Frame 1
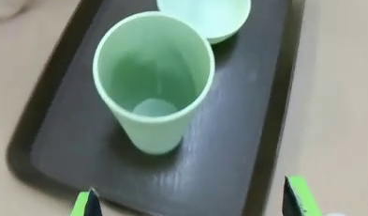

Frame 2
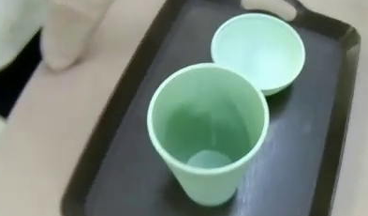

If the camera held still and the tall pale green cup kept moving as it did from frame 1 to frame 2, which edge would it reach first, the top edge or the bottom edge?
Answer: The bottom edge
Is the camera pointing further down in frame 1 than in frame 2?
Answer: Yes
